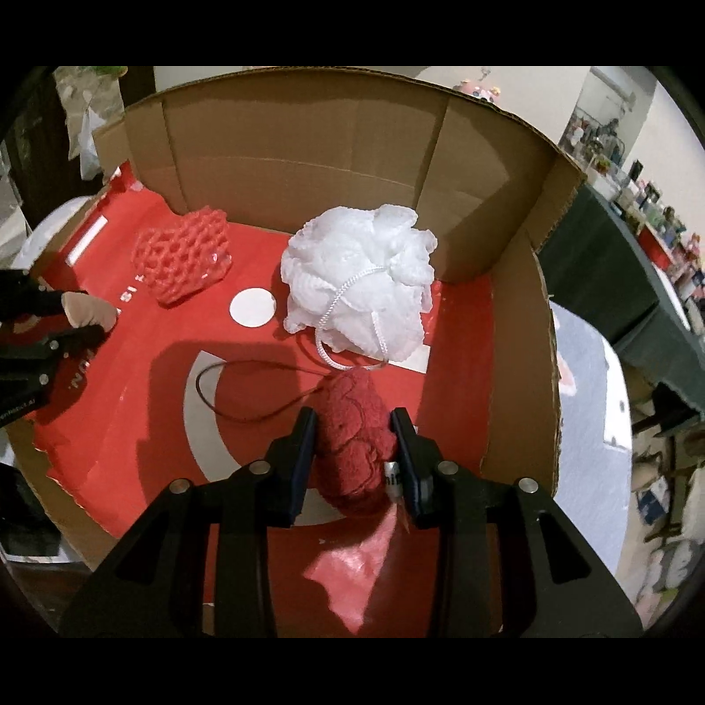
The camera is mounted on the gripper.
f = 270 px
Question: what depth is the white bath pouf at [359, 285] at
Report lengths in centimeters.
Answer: About 12.4 centimeters from the camera.

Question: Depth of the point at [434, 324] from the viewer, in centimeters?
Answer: Approximately 18.4 centimeters.

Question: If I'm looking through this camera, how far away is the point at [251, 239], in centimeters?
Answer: 20.4 centimeters from the camera.

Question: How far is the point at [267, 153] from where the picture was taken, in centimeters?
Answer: Roughly 14.9 centimeters from the viewpoint.

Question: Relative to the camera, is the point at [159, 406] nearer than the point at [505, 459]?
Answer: no

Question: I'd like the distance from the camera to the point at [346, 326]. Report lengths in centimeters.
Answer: It's about 13.3 centimeters away.

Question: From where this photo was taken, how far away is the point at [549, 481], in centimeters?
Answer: It's about 6.5 centimeters away.

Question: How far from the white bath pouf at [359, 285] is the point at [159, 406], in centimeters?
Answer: 13.5 centimeters

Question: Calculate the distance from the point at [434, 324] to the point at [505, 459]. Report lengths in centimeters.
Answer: I get 10.9 centimeters.

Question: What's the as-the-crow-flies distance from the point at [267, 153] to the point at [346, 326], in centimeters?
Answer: That's roughly 13.9 centimeters.

